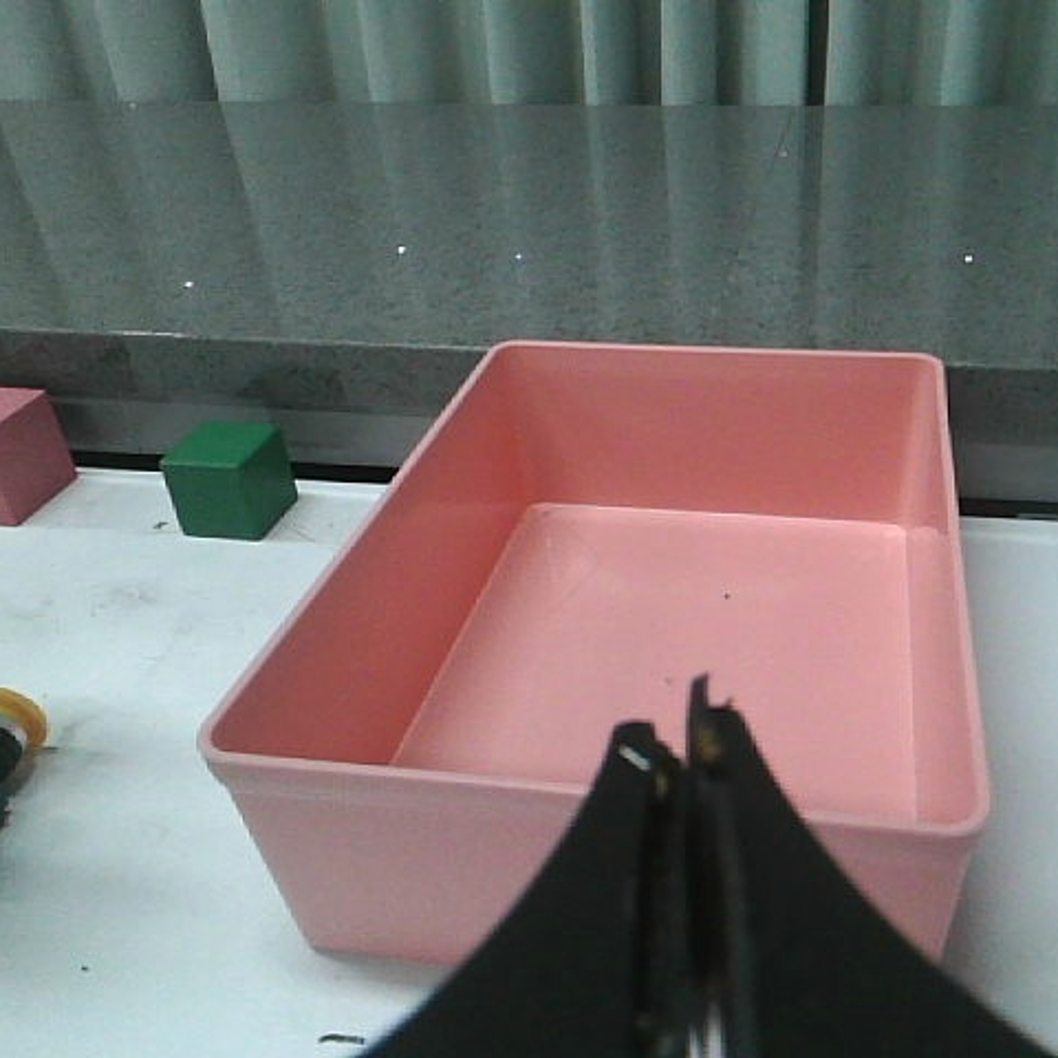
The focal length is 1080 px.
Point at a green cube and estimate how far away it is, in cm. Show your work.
Position in the image: (230, 479)
Edges: (214, 422), (243, 538)
Apparent span = √((243 - 214)² + (538 - 422)²) = 120 px
Actual span ≈ 7.0 cm
Distance from the camera = focal length · actual span / apparent span = 1080 · 7.0 / 120 = 63.0 cm
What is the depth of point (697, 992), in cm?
10.1
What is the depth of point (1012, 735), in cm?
46.8
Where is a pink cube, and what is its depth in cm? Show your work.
Position in the image: (18, 463)
Edges: (18, 389), (18, 523)
Apparent span = 523 - 389 = 134 px
Actual span ≈ 8.0 cm
Distance from the camera = focal length · actual span / apparent span = 1080 · 8.0 / 134 = 64.5 cm
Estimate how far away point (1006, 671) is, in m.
0.503
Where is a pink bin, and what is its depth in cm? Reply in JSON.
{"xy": [616, 523], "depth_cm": 61.2}
